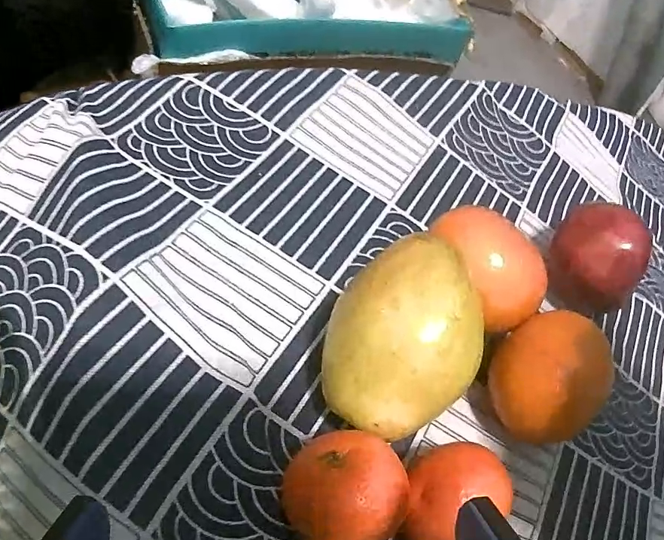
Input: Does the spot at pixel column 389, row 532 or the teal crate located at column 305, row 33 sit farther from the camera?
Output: teal crate located at column 305, row 33
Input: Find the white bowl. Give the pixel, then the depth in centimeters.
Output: not in frame
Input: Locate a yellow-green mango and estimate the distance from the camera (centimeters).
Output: column 399, row 337, 16 cm
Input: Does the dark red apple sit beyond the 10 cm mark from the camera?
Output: yes
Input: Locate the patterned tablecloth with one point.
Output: column 207, row 255
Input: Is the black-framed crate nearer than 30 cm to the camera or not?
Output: black-framed crate not found
